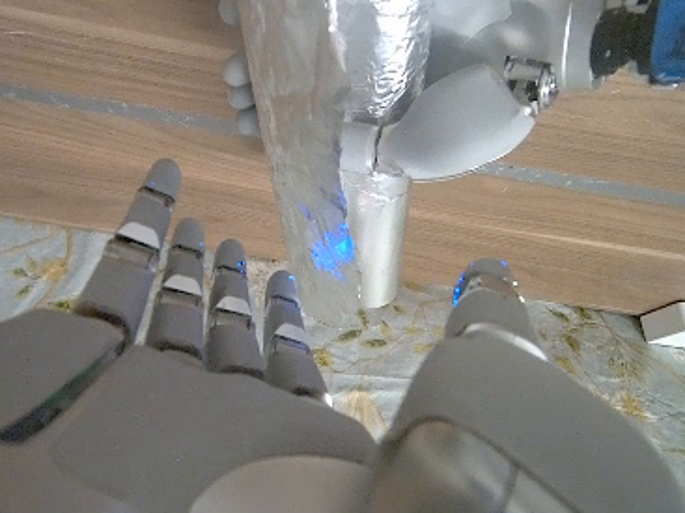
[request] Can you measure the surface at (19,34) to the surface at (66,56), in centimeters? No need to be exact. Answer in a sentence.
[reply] The surface at (19,34) and the surface at (66,56) sit about 4 cm from each other.
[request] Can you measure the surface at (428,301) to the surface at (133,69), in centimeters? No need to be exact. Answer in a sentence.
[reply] The surface at (428,301) and the surface at (133,69) sit about 51 cm from each other.
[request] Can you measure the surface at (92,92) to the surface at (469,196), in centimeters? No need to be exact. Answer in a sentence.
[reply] The surface at (92,92) and the surface at (469,196) sit about 42 cm from each other.
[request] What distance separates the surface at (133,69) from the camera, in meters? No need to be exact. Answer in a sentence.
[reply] The distance between the lens and the surface at (133,69) is 0.37 m.
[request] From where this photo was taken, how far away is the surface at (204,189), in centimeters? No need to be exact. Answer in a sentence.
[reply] The distance between the lens and the surface at (204,189) is 51 cm.
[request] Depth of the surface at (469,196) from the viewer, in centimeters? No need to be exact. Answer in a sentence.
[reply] The depth of the surface at (469,196) is 52 cm.
